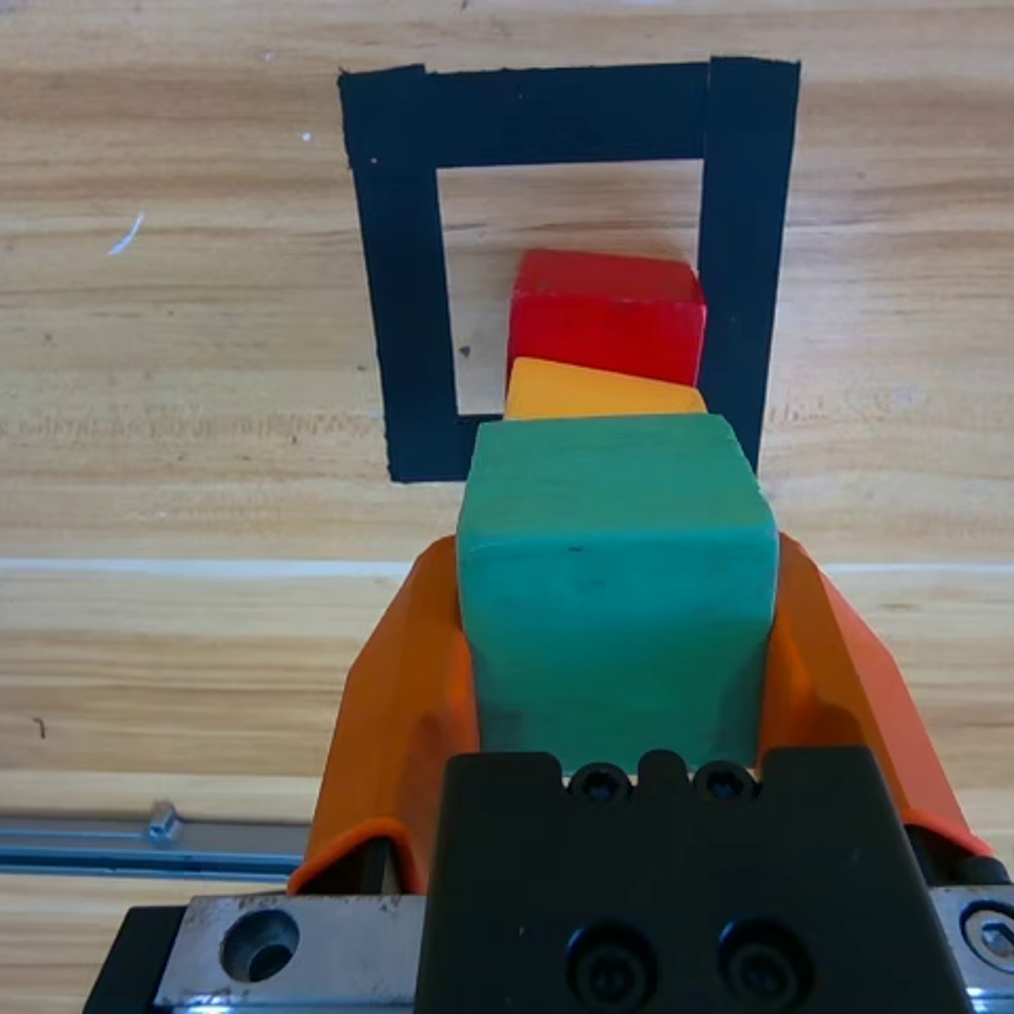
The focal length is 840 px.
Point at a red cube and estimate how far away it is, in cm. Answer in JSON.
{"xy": [605, 326], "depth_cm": 16.7}
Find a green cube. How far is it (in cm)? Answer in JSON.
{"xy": [613, 571], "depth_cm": 10.7}
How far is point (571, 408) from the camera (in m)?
0.16
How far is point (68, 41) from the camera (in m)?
0.18
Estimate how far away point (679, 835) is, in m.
0.07
